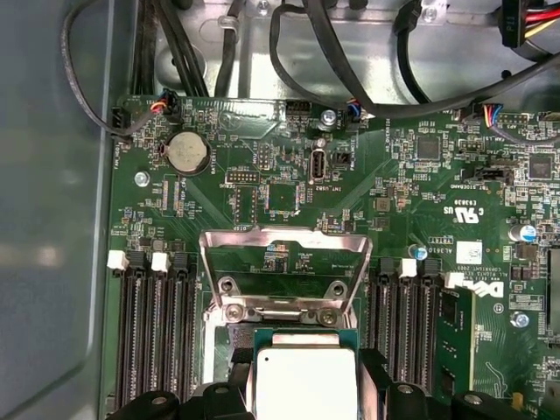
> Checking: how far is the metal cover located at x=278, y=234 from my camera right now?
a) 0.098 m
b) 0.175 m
b)
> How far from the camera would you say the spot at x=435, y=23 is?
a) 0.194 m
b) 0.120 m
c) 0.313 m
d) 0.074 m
a)
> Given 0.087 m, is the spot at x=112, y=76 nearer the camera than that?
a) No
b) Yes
a)
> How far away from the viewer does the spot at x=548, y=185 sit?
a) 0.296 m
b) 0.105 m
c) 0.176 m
c)
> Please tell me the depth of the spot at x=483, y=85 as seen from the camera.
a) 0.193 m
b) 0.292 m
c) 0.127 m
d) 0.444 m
a)
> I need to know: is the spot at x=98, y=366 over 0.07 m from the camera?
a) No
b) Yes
b)
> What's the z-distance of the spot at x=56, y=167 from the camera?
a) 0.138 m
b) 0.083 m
a)
